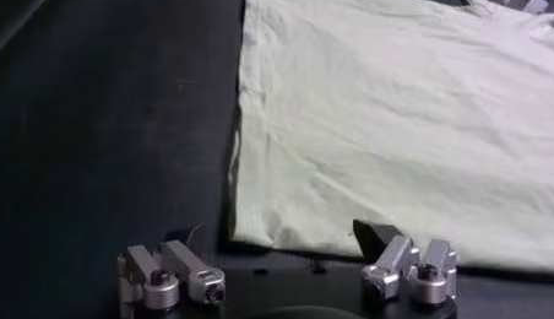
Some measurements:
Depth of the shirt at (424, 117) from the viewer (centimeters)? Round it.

36 cm

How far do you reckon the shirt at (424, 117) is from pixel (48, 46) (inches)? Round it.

12 in

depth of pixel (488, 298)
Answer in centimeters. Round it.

25 cm

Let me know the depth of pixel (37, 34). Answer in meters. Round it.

0.30 m

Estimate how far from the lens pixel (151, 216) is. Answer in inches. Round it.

9 in

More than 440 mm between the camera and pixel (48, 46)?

no

